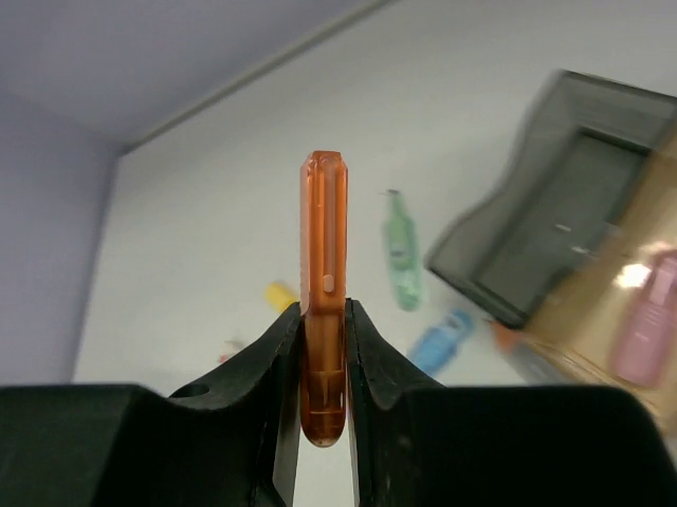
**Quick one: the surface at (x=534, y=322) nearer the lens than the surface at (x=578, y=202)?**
Yes.

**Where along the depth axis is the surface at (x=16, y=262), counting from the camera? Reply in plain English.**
Maybe 71.7cm.

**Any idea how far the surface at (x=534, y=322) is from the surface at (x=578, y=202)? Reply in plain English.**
Around 11.5cm, point to point.

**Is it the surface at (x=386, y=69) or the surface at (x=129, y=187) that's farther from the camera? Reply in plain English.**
The surface at (x=129, y=187), it's more distant.

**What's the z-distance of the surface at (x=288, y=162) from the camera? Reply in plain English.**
Roughly 52.2cm.

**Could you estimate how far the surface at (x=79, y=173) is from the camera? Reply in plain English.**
81.8cm from the camera.

